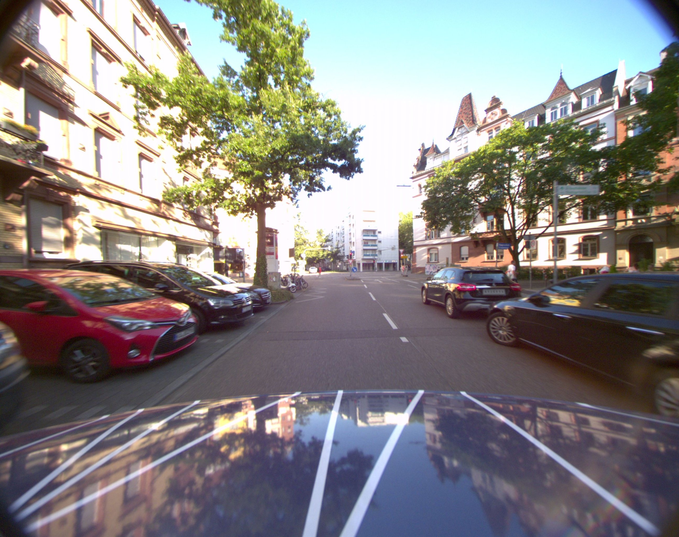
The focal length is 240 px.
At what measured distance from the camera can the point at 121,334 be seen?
333 cm

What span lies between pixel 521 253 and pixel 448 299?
73.1 ft

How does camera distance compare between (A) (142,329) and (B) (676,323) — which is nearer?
(B) (676,323)

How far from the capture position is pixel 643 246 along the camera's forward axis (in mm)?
22015

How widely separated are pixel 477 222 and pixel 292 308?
107 ft

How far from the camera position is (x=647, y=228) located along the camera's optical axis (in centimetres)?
2156

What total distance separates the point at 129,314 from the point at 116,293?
3.13 feet

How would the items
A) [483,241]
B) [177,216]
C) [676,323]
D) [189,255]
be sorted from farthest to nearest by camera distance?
[483,241] > [189,255] > [177,216] > [676,323]

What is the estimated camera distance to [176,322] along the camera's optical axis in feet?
13.7

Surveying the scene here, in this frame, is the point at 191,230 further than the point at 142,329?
Yes

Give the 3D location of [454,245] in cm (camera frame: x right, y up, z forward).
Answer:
(1722, 393, 3609)

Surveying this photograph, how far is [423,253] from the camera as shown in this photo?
40683 mm

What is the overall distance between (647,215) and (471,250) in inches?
616

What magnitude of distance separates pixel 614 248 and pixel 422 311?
91.6 ft

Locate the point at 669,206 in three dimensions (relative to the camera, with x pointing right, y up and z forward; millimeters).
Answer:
(24421, 4802, 17698)

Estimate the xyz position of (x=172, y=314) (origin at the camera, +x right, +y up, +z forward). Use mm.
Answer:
(-3114, -799, 4408)

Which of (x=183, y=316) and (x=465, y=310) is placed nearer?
(x=183, y=316)

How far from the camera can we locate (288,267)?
48.3m

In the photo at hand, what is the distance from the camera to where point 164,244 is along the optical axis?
14.5 m

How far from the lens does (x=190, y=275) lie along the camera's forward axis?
22.4 feet

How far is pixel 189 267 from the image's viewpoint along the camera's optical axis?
18.2 meters

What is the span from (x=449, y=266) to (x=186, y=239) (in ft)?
98.1

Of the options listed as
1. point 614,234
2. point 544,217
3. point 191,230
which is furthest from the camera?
point 544,217
